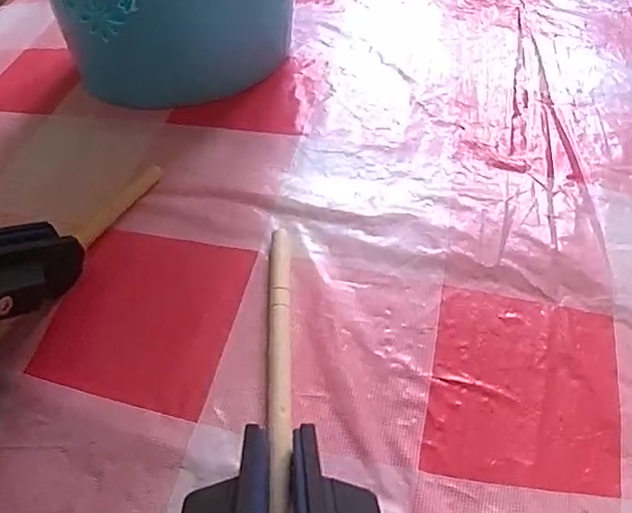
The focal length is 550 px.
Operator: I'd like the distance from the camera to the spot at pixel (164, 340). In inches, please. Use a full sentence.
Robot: Measured from the camera, the spot at pixel (164, 340) is 5.8 in away.
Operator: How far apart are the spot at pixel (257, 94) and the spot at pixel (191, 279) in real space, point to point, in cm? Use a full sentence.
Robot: The Euclidean distance from the spot at pixel (257, 94) to the spot at pixel (191, 279) measures 9.5 cm.
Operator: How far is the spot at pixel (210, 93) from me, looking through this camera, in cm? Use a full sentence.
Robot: Looking through the camera, the spot at pixel (210, 93) is about 21.4 cm away.
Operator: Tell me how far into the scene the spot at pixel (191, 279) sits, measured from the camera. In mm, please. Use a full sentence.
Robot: The spot at pixel (191, 279) has a depth from the camera of 159 mm.
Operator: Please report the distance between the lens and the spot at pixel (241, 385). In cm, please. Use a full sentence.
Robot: The estimated depth of the spot at pixel (241, 385) from the camera is 13.8 cm.
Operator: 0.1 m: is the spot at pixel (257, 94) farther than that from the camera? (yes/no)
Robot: Yes.
